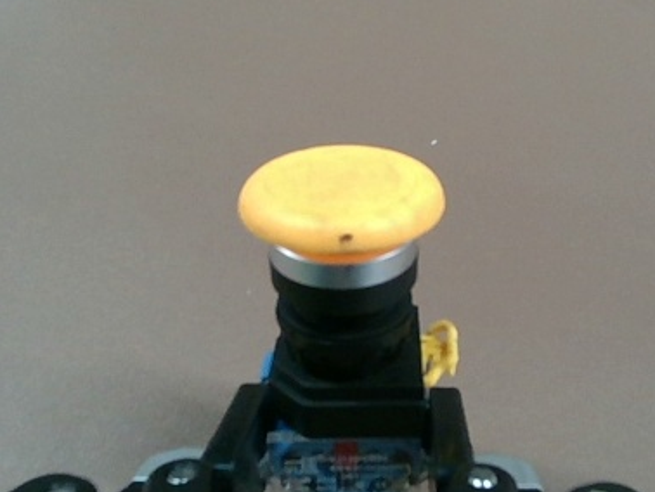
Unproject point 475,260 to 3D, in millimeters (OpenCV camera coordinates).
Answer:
(53, 5, 237)

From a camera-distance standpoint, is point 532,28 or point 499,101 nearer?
point 499,101

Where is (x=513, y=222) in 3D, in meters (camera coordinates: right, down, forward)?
(0.071, -0.009, 0.250)

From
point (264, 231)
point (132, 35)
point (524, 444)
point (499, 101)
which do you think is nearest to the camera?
point (264, 231)

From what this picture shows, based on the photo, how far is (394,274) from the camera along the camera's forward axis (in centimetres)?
12.2

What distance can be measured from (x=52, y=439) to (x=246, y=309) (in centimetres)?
6.6

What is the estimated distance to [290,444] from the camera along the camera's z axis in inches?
5.48

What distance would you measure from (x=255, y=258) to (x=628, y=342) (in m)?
0.128

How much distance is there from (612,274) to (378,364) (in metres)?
0.134

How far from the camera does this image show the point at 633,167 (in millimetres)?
272

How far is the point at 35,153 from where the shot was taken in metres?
0.286

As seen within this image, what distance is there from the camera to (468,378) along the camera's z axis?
0.204 meters

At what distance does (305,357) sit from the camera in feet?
0.436

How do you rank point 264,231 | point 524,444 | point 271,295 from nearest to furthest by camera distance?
point 264,231 < point 524,444 < point 271,295

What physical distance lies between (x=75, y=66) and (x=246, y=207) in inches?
9.84

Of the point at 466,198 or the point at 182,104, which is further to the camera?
the point at 182,104

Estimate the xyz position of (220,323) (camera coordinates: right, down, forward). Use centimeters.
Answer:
(-3.4, 2.4, 22.2)

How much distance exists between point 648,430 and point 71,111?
26.2 centimetres

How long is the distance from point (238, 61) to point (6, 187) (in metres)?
0.123

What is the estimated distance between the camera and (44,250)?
24.6 cm

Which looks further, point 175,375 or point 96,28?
point 96,28

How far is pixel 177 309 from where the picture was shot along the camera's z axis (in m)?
0.226

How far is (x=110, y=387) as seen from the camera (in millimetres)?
207
